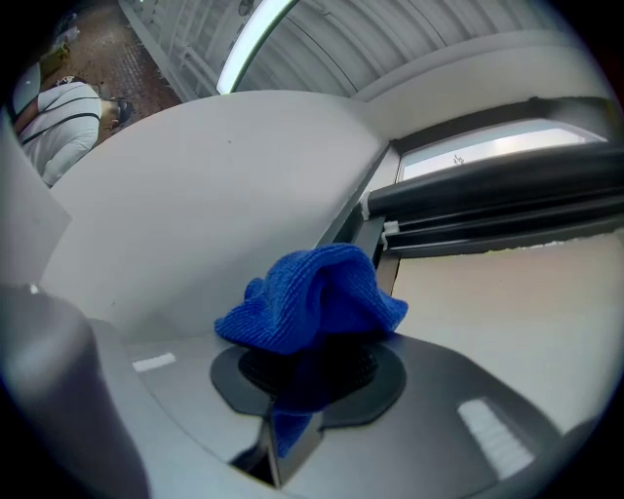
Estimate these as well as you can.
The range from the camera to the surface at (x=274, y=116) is 20.4 centimeters.
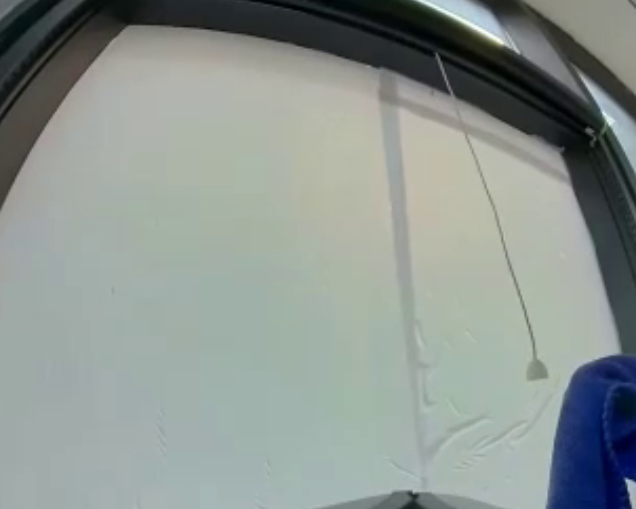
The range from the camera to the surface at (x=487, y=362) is 27.5 centimeters.
